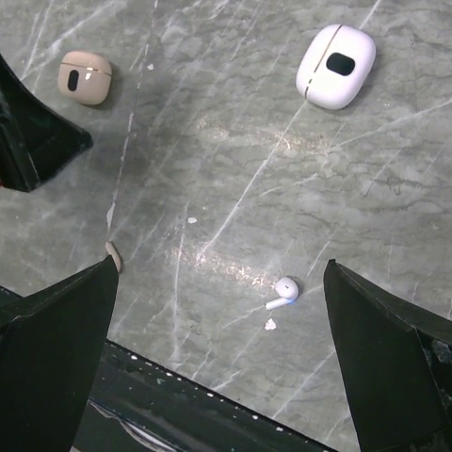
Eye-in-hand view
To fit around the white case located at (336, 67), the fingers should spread 1.8 inches.
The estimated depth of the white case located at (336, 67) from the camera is 9.6 inches.
